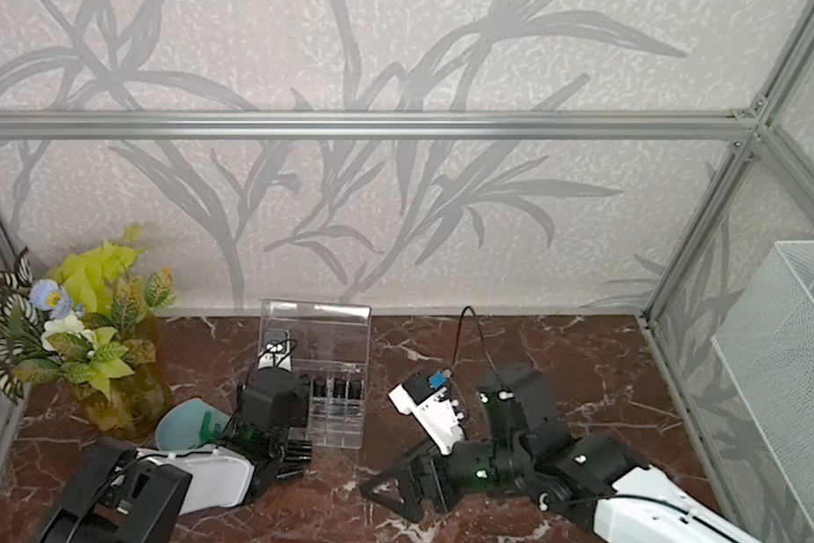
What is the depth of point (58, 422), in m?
1.080
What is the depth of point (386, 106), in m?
0.966
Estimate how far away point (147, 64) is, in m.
0.917
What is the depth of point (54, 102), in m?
0.955
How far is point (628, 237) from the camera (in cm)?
115.4
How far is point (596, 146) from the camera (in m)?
1.019
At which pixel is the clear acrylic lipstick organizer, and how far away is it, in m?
(333, 353), 1.172 m
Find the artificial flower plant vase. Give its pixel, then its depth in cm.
(86, 322), 90.5 cm
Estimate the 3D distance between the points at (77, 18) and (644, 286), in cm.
105.6
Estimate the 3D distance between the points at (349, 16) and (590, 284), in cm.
67.5
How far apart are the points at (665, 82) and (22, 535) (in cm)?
114.6
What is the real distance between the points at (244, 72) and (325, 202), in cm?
25.2
